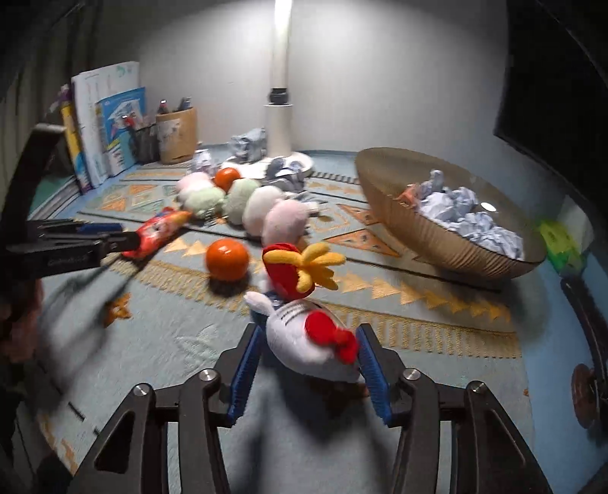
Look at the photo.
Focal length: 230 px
How much distance separates the camera from the white plush rooster toy located at (310, 338)? Use centimetres. Round it.

Approximately 10 centimeters

Is it pixel (463, 391) or pixel (159, 108) that's closer to the camera?

Pixel (463, 391)

Compute the depth of pixel (255, 135) in camera coordinates. Use centimetres. Round it.

Approximately 34 centimeters

Pixel (297, 69) vs pixel (281, 426): is the first one farther from the camera?

Yes

how far is pixel (281, 426) from the white plush rooster toy located at (310, 338) in real life
Use centimetres. Round it.

Approximately 7 centimeters

Tell me if pixel (423, 356) is beyond 7 centimeters from the camera.

Yes

From the viewpoint of this shot, is pixel (355, 202) under 50 centimeters away?

Yes

